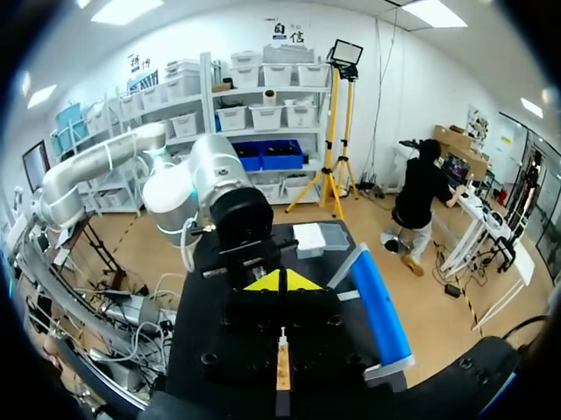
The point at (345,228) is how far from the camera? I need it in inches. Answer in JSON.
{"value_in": 32.0}
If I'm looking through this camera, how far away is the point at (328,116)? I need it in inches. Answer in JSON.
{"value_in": 60.9}
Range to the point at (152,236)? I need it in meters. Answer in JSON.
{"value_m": 1.795}
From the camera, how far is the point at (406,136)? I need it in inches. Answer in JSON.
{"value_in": 88.6}
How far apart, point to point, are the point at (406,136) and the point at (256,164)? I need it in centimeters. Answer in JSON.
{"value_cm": 228.2}
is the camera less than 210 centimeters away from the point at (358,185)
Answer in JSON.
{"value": false}
